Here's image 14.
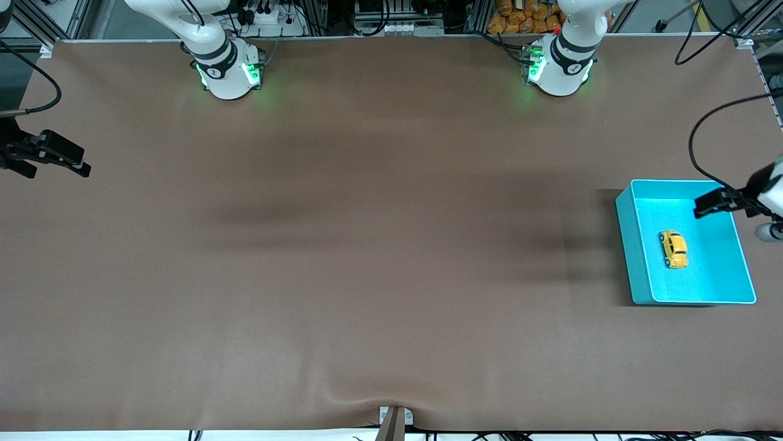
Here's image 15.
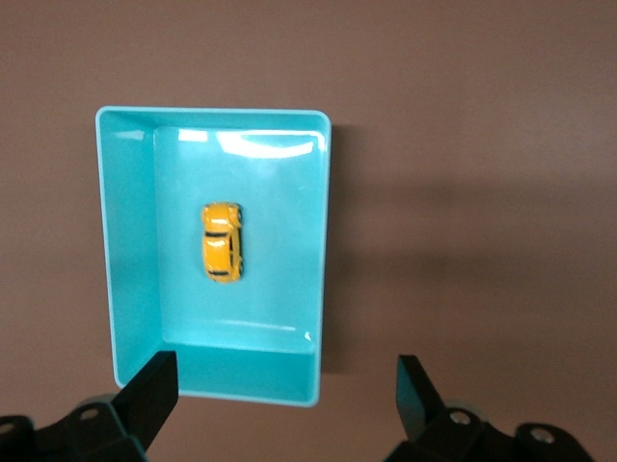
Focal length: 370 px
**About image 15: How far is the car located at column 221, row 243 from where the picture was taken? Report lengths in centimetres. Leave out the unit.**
46.3

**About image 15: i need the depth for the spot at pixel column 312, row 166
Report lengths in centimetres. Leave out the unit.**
47.0

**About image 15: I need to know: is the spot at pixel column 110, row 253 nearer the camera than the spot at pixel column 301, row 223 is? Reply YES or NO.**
YES

